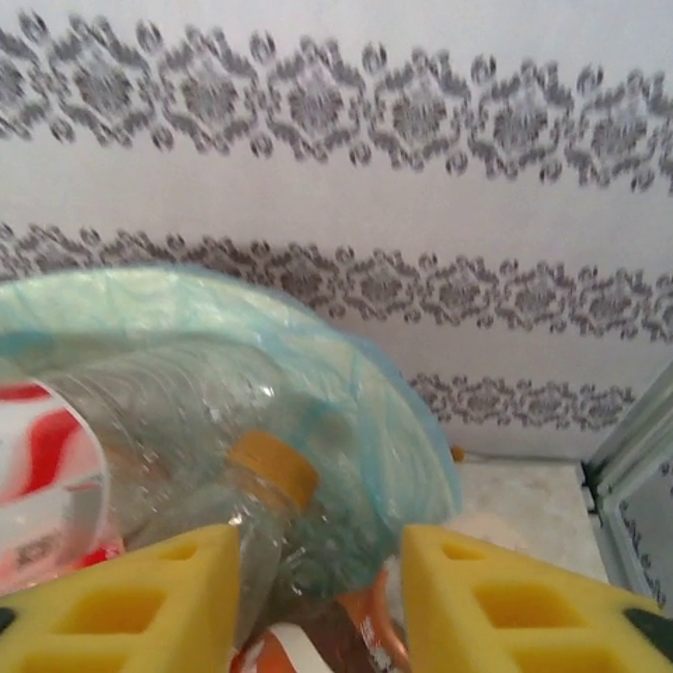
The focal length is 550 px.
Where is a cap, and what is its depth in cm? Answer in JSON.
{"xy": [257, 452], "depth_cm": 22.7}
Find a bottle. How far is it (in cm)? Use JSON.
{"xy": [267, 487], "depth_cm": 22.1}
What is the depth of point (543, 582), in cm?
7.0
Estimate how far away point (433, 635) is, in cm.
7.0
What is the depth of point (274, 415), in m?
0.269
